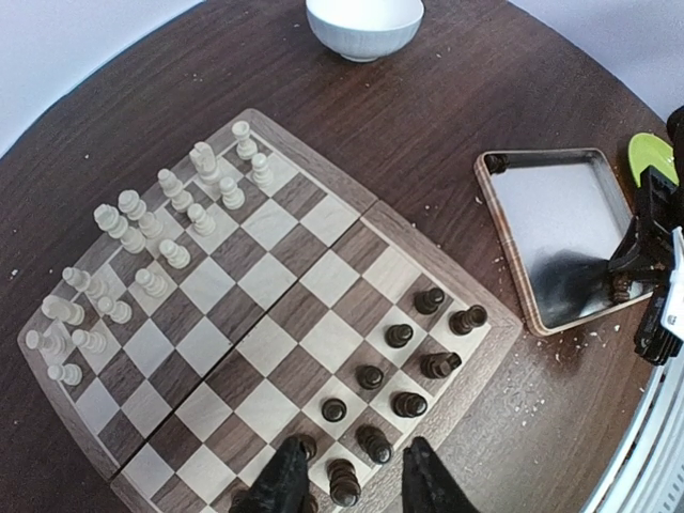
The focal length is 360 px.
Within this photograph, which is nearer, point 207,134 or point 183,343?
point 183,343

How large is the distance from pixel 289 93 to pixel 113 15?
28.9cm

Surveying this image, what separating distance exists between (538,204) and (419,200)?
0.116m

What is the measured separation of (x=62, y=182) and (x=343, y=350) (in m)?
0.324

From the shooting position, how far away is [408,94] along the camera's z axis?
1.096 feet

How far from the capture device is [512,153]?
0.306 metres

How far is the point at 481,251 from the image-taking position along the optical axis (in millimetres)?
283

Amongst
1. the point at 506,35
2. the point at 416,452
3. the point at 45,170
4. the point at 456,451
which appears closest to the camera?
the point at 416,452

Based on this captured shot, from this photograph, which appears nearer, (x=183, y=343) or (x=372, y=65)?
(x=183, y=343)

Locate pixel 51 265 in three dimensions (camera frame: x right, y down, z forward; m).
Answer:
(-0.274, -0.001, 0.251)

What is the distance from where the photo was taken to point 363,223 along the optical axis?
0.254 meters

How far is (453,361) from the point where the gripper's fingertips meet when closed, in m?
0.114

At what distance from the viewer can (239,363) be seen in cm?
21.7

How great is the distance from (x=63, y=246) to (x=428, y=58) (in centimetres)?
42.6

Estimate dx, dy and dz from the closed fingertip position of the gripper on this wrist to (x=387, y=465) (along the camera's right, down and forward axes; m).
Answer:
(0.021, 0.073, 0.111)

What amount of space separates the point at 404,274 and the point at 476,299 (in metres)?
0.054

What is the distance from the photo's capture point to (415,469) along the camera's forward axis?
7.6cm

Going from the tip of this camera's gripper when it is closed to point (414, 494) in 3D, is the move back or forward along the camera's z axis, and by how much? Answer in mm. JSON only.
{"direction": "back", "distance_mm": 19}

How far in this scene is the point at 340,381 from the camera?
0.219 meters

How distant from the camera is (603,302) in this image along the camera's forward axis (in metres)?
0.274

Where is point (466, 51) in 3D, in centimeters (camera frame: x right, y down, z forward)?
(13.9, -26.1, 37.0)

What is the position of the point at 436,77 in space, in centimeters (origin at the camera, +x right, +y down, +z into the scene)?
(9.2, -20.6, 34.8)

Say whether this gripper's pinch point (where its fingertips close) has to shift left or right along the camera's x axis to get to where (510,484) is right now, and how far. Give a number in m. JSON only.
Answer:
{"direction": "right", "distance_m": 0.120}

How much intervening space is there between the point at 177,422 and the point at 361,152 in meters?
0.257

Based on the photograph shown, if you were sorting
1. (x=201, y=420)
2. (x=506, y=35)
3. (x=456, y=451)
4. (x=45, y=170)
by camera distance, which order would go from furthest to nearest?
(x=506, y=35), (x=45, y=170), (x=456, y=451), (x=201, y=420)

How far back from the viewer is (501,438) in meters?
0.235

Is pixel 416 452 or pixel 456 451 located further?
pixel 456 451
